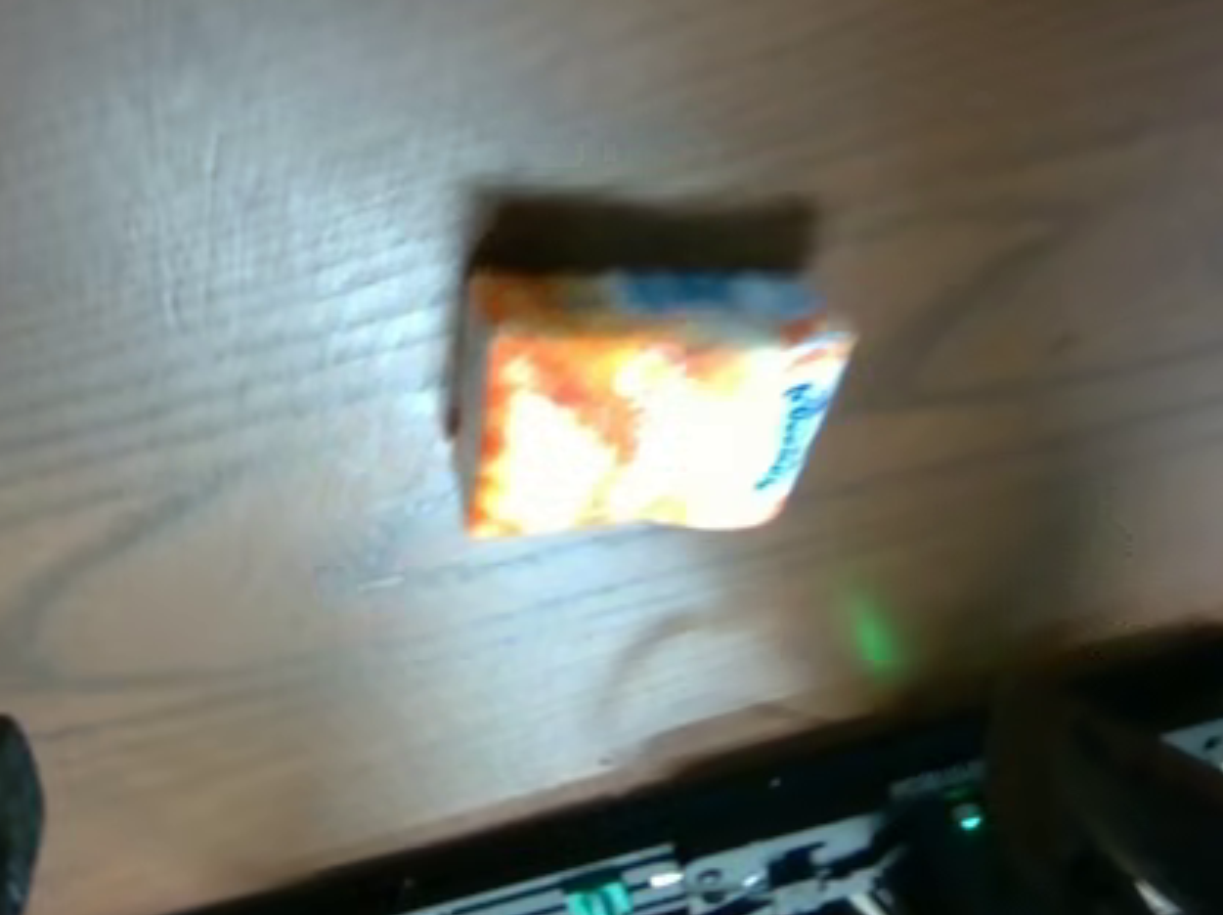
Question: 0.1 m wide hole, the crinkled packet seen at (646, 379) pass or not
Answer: yes

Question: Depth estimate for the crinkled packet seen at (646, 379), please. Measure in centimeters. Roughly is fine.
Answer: The crinkled packet seen at (646, 379) sits about 19 cm away.

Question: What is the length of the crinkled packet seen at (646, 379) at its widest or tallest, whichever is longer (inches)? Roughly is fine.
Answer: Around 3 in, longest side.

